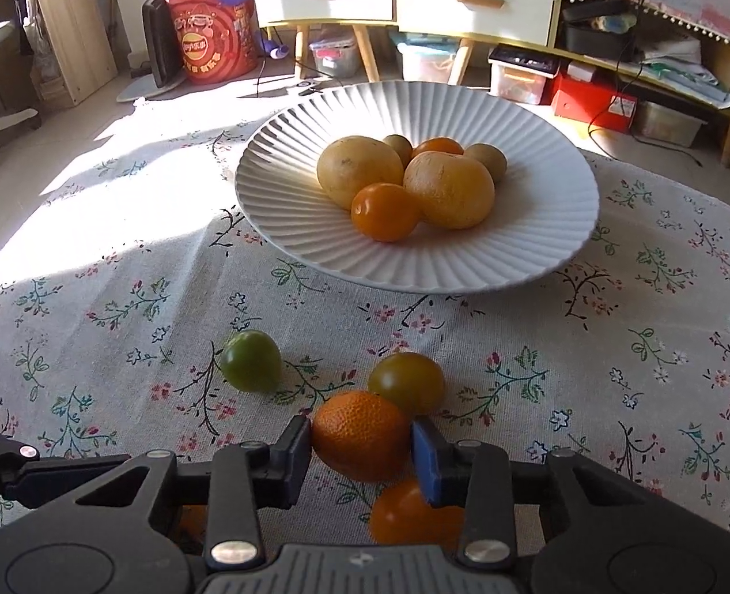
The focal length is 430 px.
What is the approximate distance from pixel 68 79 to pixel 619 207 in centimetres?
181.6

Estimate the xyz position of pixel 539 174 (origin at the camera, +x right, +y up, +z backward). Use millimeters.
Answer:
(107, 77, -243)

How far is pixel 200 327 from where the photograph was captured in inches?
8.05

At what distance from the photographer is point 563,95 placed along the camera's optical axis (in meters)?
0.939

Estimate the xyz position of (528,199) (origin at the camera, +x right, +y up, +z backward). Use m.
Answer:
(0.095, 0.058, -0.234)

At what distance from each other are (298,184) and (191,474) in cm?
19.1

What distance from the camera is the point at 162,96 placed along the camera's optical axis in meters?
1.169

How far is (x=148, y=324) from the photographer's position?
207mm

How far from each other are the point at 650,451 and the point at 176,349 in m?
0.232

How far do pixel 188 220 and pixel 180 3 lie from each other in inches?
47.01

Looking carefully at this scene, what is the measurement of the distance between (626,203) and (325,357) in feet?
0.794

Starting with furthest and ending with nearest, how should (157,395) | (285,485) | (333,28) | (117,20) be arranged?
1. (117,20)
2. (333,28)
3. (157,395)
4. (285,485)

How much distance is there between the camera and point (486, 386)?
0.180 meters

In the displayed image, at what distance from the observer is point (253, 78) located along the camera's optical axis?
1163 millimetres

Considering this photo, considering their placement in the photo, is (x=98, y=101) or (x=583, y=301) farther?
(x=98, y=101)

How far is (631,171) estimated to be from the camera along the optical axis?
0.954 ft

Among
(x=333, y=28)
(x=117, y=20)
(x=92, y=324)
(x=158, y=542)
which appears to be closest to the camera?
(x=158, y=542)

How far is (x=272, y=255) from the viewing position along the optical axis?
0.233 meters

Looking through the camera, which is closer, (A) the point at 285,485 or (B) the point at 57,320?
(A) the point at 285,485

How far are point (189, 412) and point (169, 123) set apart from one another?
295 mm

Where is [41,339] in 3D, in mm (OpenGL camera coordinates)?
(-191, -21, -199)

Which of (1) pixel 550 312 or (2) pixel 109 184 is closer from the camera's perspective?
(1) pixel 550 312

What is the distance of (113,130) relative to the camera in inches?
42.22
